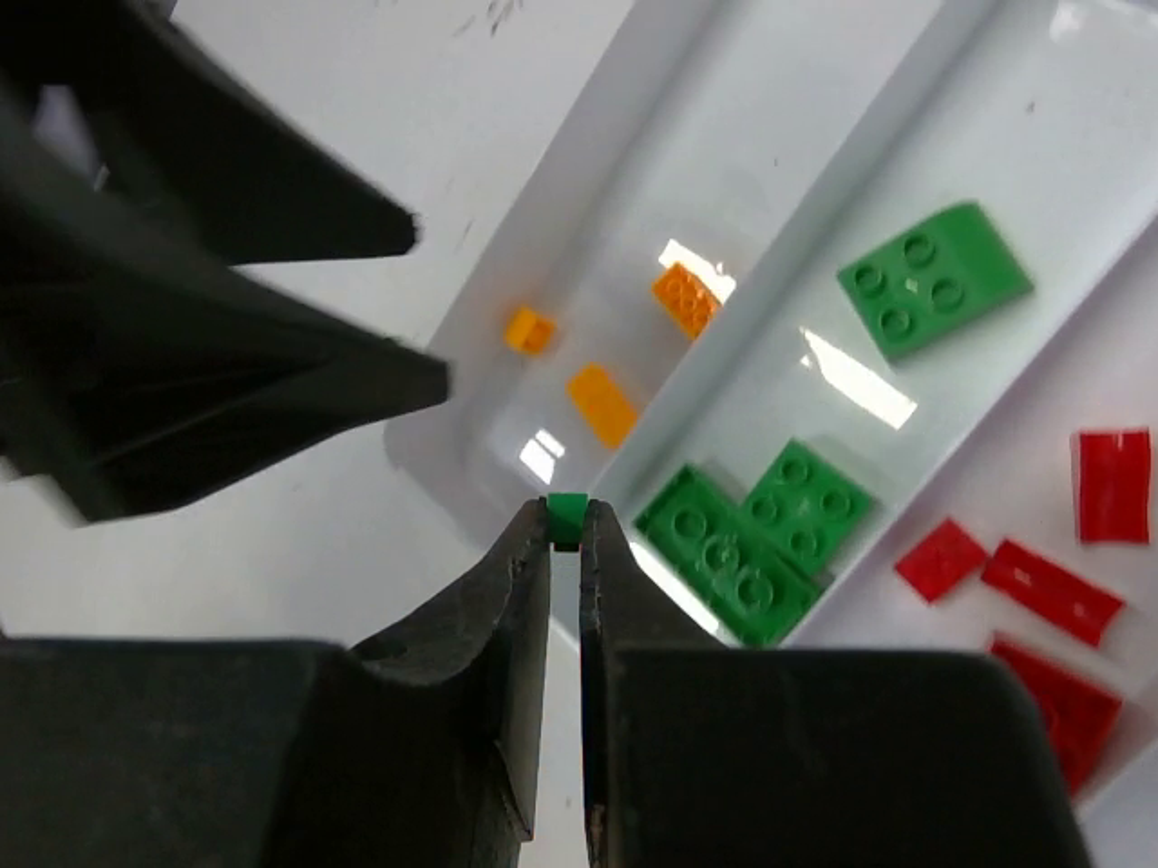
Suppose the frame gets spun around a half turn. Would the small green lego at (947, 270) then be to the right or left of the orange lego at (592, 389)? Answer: left
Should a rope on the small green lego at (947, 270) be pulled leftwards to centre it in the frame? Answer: yes
